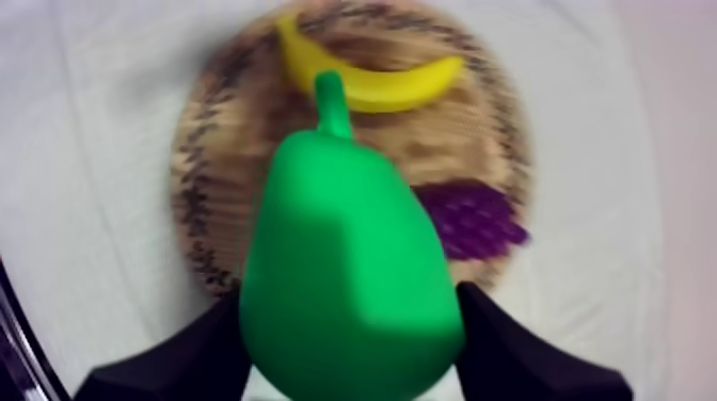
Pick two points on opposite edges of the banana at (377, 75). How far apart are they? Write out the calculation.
Physical span: about 12.3 cm
Edge pixels: (283, 51), (442, 93)
Span in the image = sqrt((442 - 283)^2 + (93 - 51)^2) = 164 px
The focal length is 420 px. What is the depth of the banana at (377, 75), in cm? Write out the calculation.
Distance from the camera = focal length * physical span / span in the image = 420 * 12.3 / 164 = 31.5 cm
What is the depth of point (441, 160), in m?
0.343
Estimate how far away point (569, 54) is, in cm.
36.9
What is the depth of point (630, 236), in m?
0.420
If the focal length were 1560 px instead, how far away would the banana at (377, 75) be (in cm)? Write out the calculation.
Distance from the camera = focal length * physical span / span in the image = 1560 * 12.3 / 164 = 117.0 cm
